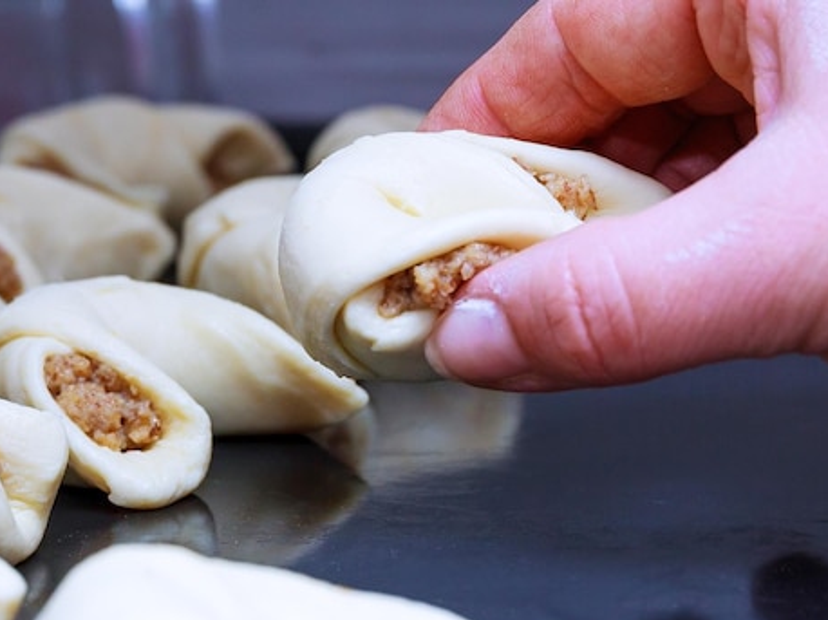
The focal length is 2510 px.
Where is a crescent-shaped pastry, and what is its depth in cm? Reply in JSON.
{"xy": [185, 349], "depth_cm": 42.0}
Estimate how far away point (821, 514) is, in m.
0.387
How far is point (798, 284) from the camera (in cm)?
32.8
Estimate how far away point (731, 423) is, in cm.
42.9
